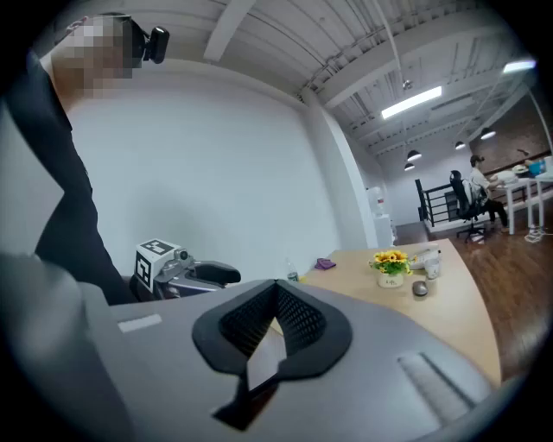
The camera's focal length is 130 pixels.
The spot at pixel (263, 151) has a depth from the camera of 38 in.
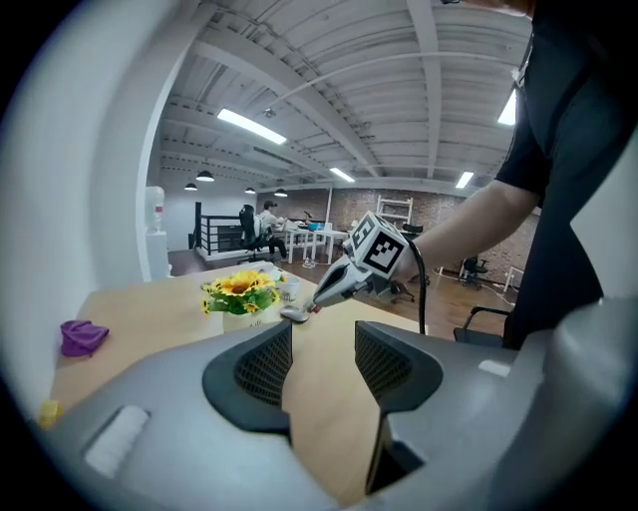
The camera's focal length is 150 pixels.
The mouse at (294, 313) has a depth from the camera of 19 in.
